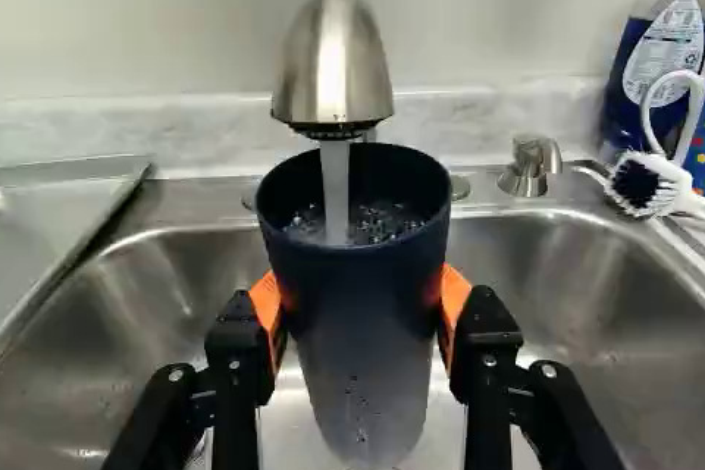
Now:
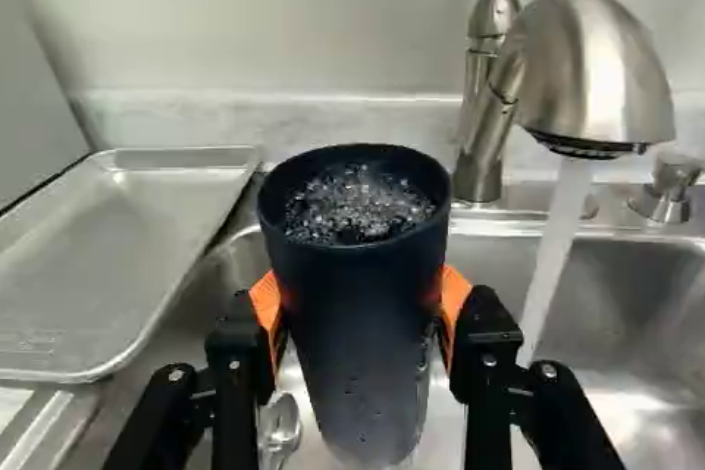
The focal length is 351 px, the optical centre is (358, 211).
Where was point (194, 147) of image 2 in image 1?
[78, 158]
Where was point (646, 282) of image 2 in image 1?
[514, 253]
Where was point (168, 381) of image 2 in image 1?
on the gripper
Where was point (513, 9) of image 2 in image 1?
[357, 7]
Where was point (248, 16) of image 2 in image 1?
[117, 20]
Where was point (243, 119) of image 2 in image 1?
[126, 126]
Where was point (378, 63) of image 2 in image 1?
[258, 63]
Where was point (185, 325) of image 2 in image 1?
[50, 342]
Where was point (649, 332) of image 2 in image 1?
[524, 298]
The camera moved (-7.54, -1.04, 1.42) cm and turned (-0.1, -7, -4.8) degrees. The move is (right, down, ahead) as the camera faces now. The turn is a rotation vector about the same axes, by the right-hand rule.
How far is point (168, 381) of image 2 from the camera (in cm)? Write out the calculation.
Same point in image 1: it moves with the camera, so can't triangulate
Depth by eye ≈ 11.6 cm
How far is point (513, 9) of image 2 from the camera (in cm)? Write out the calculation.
Same point in image 1: (357, 7)
Lens distortion: small
With the camera's turn undone = (357, 7) rotated by (0.1, 7, 4.8) degrees = (417, 7)
Parallax in x = 417 − 513 = -96 px
Pixels from centre = 417 − 358 = 59 px
Depth = (focal length × move right − pixels from centre × move ahead) / parallax = (351 × (-7.54) − 59 × 1.42) / (-96) = (-2646.54 − 83.78) / (-96) = -2730.32 / (-96) = 28.4 cm
